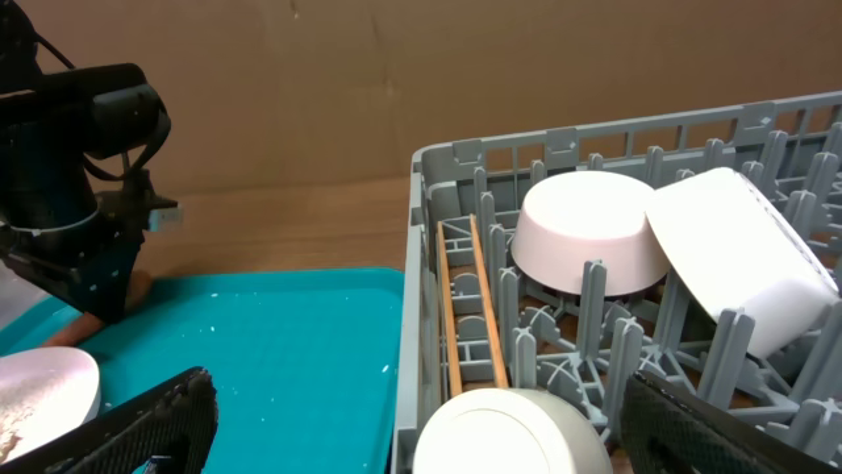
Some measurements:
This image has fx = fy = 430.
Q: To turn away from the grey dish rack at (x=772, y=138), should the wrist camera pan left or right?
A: left
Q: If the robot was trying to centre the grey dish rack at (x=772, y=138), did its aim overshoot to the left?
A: yes
